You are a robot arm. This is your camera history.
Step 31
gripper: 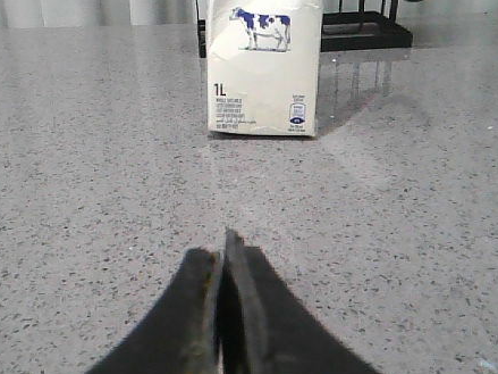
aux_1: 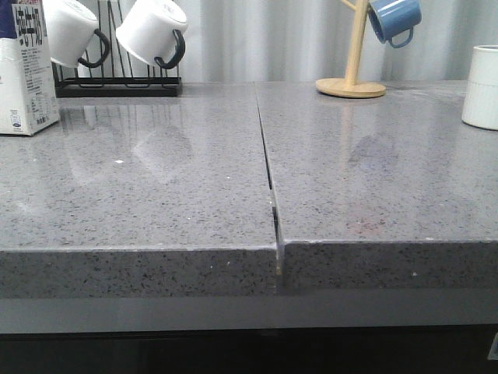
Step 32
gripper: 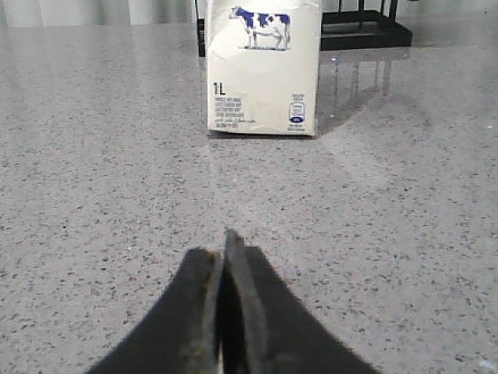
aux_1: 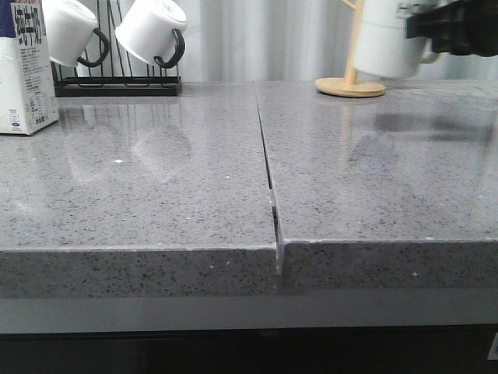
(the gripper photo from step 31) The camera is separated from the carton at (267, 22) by 13.5 in.
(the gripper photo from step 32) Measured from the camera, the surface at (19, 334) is 8.6 in away.
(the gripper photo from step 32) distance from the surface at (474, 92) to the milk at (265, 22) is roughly 8.3 in
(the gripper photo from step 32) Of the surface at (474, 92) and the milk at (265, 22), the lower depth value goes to the milk at (265, 22).
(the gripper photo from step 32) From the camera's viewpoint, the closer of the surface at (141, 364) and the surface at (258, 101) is the surface at (141, 364).
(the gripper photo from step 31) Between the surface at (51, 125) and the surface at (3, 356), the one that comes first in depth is the surface at (3, 356).
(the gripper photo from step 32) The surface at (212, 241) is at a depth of 10.8 in.
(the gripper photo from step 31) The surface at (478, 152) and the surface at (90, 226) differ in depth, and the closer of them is the surface at (90, 226).
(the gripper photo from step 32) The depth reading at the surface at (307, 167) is 13.5 in.
